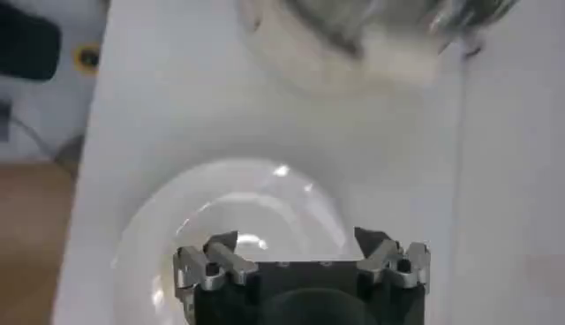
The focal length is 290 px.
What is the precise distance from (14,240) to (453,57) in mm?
1364

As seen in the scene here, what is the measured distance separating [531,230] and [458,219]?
0.11 meters

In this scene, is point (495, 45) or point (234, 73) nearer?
point (234, 73)

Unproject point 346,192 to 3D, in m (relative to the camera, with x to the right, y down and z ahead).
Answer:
(0.097, 0.041, 0.453)

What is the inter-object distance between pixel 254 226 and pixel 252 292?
0.28 meters

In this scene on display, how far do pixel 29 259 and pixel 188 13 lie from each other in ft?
3.47

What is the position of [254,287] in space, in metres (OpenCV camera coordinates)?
(-0.013, 0.053, 0.126)

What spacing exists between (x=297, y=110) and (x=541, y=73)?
0.37 m

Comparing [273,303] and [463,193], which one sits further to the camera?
[463,193]

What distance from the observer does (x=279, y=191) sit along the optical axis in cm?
40.6

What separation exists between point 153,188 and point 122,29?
210 mm

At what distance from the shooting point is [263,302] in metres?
0.12

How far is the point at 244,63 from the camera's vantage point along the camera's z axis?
1.362 ft

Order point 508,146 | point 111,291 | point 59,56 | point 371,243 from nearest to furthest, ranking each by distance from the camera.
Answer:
point 371,243
point 111,291
point 508,146
point 59,56

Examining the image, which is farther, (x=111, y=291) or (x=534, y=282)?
(x=534, y=282)

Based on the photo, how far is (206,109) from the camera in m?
0.40

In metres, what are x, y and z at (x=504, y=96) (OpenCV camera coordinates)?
(0.362, -0.115, 0.468)

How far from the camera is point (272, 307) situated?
11.2 cm

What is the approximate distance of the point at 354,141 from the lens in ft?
1.52

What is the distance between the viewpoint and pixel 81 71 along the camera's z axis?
782 millimetres

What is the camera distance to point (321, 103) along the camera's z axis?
449 mm

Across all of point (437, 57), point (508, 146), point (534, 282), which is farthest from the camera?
point (508, 146)

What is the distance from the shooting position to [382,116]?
0.48 meters
